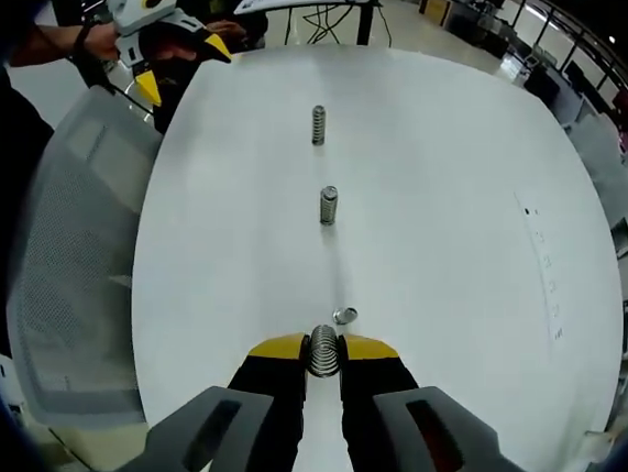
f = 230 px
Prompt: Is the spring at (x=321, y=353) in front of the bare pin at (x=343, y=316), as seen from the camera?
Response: Yes.

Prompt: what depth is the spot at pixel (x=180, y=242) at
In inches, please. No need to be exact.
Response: 10 inches.

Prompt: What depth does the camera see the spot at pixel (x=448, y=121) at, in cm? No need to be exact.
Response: 33 centimeters.

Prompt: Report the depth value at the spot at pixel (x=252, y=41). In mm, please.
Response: 727 millimeters.

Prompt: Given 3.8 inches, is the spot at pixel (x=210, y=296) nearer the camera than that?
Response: No.

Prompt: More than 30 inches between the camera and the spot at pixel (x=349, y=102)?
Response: No.

